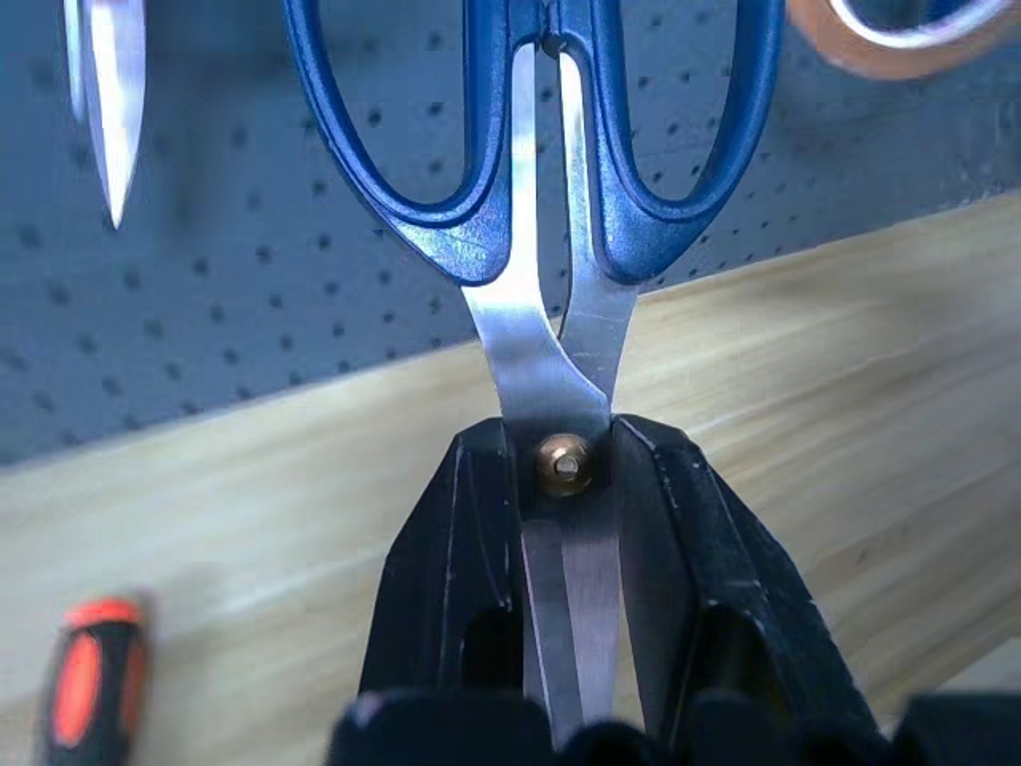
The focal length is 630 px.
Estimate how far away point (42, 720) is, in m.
0.21
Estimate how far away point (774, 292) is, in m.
0.39
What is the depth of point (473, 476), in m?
0.08
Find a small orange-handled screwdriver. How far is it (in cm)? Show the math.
Pixel: (101, 663)
Opposite edges: (52, 676), (144, 691)
Size in the image = sqrt((144 - 52)^2 + (691 - 676)^2) = 93 px
Actual size: about 3.0 cm
Depth = focal length * actual size / size in the image = 630 * 3.0 / 93 = 20.3 cm
